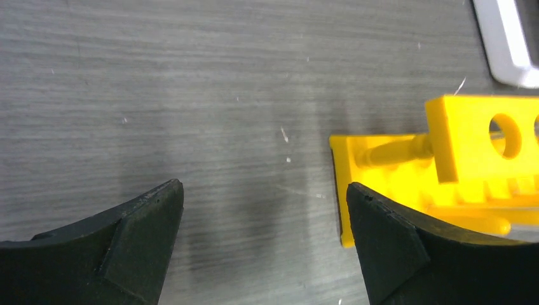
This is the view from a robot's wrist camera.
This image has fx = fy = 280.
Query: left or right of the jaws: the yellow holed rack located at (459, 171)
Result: Right
